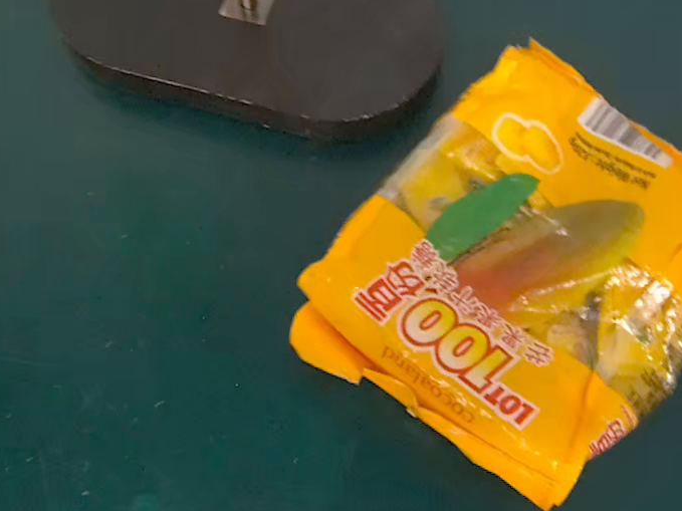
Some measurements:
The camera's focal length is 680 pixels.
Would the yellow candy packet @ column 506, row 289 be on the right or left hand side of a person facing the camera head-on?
Left.

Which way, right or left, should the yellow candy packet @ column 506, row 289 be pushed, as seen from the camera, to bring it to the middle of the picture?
Left.

